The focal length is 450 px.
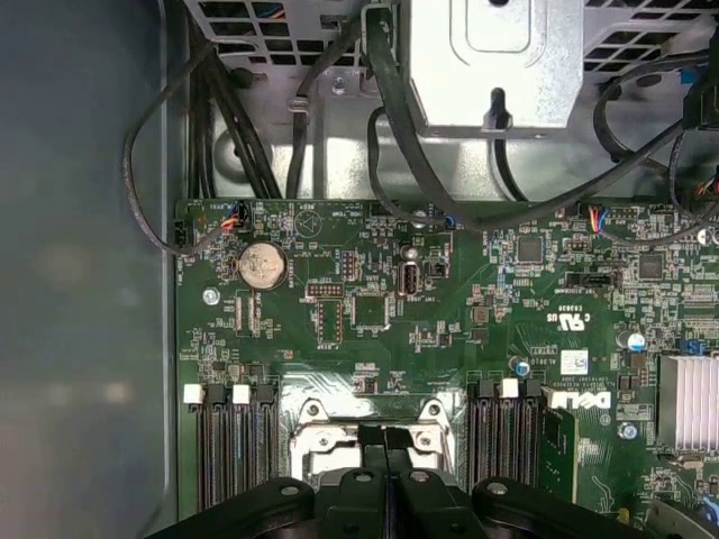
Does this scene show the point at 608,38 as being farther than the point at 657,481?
No

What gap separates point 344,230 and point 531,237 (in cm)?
8.8

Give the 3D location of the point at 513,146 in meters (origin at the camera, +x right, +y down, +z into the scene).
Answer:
(0.078, -0.064, 0.220)

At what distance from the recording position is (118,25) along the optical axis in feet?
0.517

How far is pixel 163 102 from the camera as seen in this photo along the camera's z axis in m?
0.176

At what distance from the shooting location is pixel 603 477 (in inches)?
8.39

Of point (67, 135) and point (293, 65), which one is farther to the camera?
point (293, 65)

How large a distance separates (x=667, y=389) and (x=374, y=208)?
161 millimetres

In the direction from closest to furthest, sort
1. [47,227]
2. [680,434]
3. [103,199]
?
[47,227], [103,199], [680,434]

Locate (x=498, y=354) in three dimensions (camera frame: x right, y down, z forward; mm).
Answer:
(66, 37, 210)

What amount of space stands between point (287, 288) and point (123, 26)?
119 mm

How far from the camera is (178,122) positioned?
20.9 centimetres

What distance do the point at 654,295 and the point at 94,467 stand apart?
0.243 metres

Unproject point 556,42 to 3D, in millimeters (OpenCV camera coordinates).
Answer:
(55, -65, 123)

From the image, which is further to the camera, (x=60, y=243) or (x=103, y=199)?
(x=103, y=199)

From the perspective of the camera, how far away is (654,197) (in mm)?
223

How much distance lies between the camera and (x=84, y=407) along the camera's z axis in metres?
0.137

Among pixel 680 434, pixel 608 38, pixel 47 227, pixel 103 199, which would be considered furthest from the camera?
pixel 680 434

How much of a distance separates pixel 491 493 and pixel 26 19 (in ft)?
0.549

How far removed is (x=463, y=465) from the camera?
0.210 m

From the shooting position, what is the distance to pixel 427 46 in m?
0.122

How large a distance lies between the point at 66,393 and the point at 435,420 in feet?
0.489

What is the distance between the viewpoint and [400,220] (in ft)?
0.678
